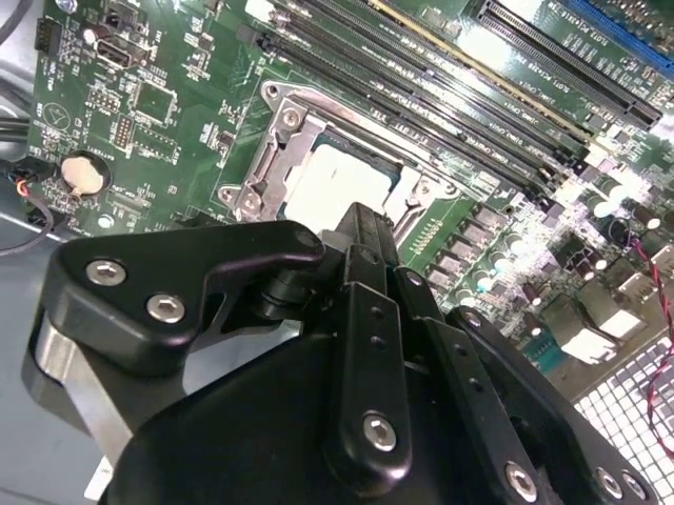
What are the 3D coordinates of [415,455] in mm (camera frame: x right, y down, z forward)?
(14, 36, 72)

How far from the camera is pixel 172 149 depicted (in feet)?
0.655

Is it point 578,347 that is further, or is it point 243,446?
point 578,347

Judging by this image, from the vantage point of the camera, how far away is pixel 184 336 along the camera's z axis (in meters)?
0.070

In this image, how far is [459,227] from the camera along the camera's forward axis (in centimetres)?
21.2

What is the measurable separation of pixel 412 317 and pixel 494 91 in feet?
0.391

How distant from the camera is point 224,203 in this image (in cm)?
21.2

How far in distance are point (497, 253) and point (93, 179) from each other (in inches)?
8.16

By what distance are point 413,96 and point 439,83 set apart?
1.2 centimetres

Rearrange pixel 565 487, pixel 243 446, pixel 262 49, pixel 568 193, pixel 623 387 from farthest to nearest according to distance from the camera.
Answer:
1. pixel 623 387
2. pixel 568 193
3. pixel 262 49
4. pixel 565 487
5. pixel 243 446

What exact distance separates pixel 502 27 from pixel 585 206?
0.098 meters

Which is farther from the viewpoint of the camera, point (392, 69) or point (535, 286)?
point (535, 286)

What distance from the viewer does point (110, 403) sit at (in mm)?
66

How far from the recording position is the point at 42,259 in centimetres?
20.7

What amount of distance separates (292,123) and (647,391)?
205 millimetres

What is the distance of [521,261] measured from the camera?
0.730 ft

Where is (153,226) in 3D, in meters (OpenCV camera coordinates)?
(-0.098, -0.012, 0.223)

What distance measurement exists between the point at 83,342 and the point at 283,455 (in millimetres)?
39

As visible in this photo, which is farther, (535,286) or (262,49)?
(535,286)

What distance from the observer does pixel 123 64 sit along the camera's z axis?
16.9 centimetres

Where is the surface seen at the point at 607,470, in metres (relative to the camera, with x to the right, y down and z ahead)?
(0.054, 0.044, 0.083)

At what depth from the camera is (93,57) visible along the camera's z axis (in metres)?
0.179

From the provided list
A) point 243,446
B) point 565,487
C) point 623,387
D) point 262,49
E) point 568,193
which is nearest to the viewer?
point 243,446
